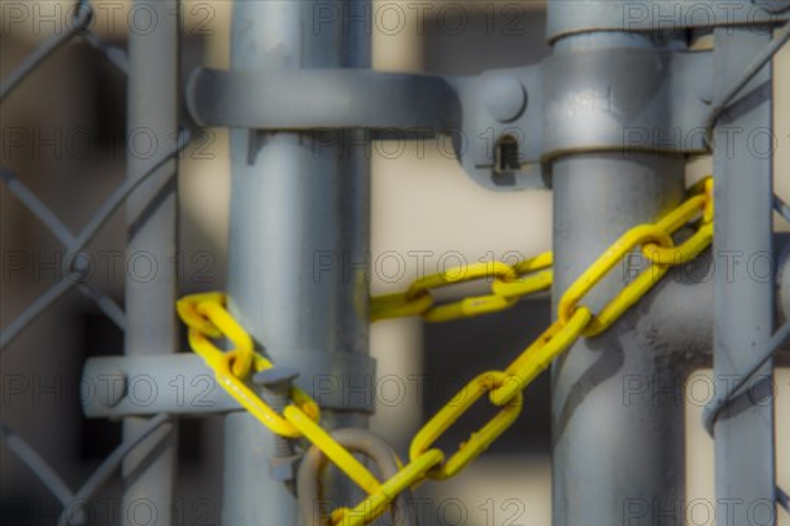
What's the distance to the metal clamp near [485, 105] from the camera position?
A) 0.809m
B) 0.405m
A)

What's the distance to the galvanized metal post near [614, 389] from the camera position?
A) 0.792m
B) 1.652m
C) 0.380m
A)

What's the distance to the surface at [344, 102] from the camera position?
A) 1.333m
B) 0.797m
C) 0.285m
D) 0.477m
B)

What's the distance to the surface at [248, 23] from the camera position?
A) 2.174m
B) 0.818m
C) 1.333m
B)

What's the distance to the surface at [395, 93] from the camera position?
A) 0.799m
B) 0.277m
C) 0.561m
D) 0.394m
A)

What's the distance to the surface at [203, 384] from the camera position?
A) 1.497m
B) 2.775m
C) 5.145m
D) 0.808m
D)

